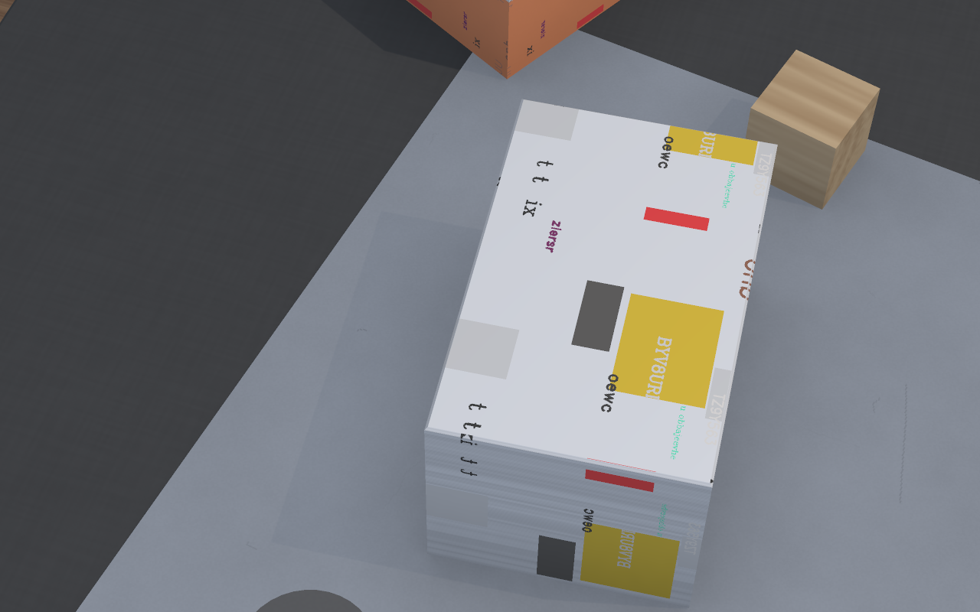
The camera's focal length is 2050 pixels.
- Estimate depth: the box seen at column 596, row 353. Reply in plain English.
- The distance between the lens and the box seen at column 596, row 353 is 0.555 m.
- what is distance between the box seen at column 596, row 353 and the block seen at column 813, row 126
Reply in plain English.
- In the real scene, the box seen at column 596, row 353 and the block seen at column 813, row 126 are separated by 0.142 m, point to point.
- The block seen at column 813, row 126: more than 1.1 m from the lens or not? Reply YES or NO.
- NO
